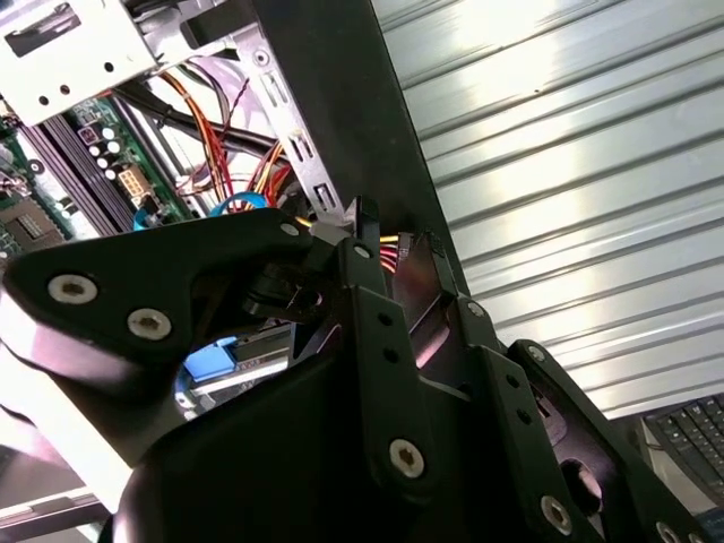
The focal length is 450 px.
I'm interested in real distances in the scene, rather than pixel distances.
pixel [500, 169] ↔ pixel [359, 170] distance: 0.216 m.
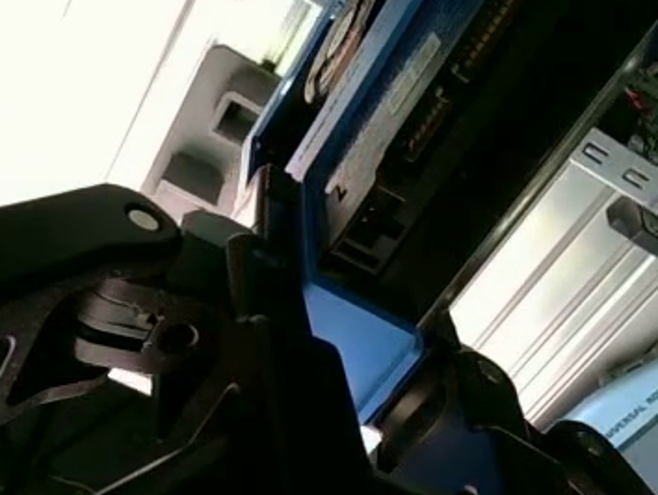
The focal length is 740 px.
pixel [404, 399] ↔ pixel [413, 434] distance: 0.009 m.
